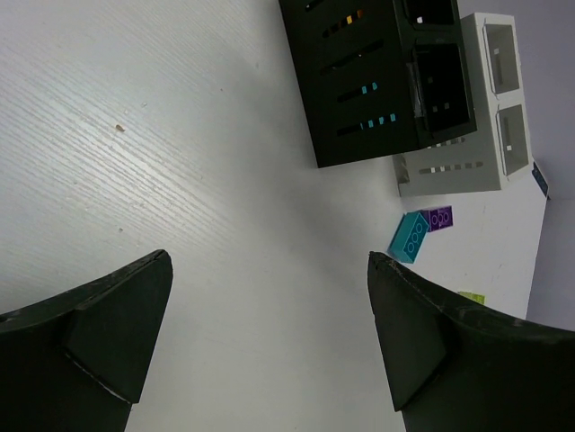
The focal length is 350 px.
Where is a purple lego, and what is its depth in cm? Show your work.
Position in the image: (440, 218)
Endpoints: (435, 208), (439, 229)
Size in the image = √((439 − 435)² + (229 − 208)²) = 21 px
Physical size ≈ 3.2 cm
Distance from the camera = focal length × physical size / size in the image = 350 × 3.2 / 21 = 53.3 cm
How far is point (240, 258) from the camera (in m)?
0.34
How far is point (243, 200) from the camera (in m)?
0.34
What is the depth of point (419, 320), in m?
0.09
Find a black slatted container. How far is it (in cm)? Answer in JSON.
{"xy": [380, 63], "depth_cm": 30.1}
